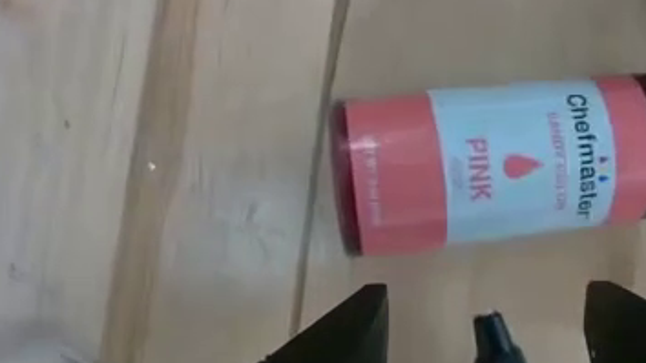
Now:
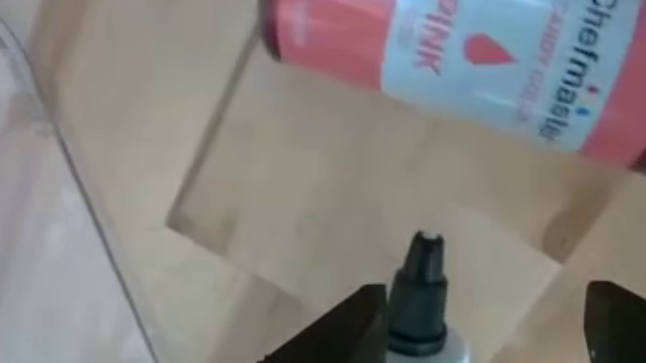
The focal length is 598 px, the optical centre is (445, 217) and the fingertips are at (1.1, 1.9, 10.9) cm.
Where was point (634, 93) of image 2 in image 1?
[630, 151]
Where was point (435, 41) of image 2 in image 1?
[481, 174]
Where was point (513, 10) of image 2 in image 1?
[524, 130]
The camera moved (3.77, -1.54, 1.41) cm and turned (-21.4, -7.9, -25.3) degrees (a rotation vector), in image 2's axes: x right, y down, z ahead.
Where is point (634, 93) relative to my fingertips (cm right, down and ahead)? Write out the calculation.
Same point in image 1: (630, 151)
Lens distortion: small
With the camera's turn undone = (630, 151) rotated by (21.4, 7.9, 25.3) degrees = (811, 25)
Disparity in x = 811 − 634 = 177 px
Pixels from centre = 811 − 445 = 366 px
Depth = (focal length × move right − pixels from centre × move ahead) / disparity = (598 × 3.77 − 366 × 1.41) / 177 = (2254.46 − 516.06) / 177 = 1738.4 / 177 = 9.8 cm
Right of the camera = (x − centre x) × depth / focal length = (634 − 445) × 9.8 / 598 = 3.1 cm
Down from the camera = (y − centre y) × depth / focal length = (93 − 217) × 9.8 / 598 = -2.0 cm
Offset = (right, down, depth) − fingertips = (3.1, -2.0, 9.8) − (1.1, 1.9, 10.9) = (2.0, -3.9, -1.1) cm
Would the fingertips close on that exact spot? no
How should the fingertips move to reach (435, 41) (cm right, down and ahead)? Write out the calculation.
Same point in image 1: (481, 174)
Lens distortion: small
With the camera's turn undone = (481, 174) rotated by (21.4, 7.9, 25.3) degrees = (641, -22)
Disparity in x = 641 − 435 = 206 px
Pixels from centre = 641 − 445 = 196 px
Depth = (focal length × move right − pixels from centre × move ahead) / disparity = (598 × 3.77 − 196 × 1.41) / 206 = (2254.46 − 276.36) / 206 = 1978.1 / 206 = 9.6 cm
Right of the camera = (x − centre x) × depth / focal length = (435 − 445) × 9.6 / 598 = -0.2 cm
Down from the camera = (y − centre y) × depth / focal length = (41 − 217) × 9.6 / 598 = -2.8 cm
Offset = (right, down, depth) − fingertips = (-0.2, -2.8, 9.6) − (1.1, 1.9, 10.9) = (-1.3, -4.7, -1.3) cm
Would the fingertips close on that exact spot? no
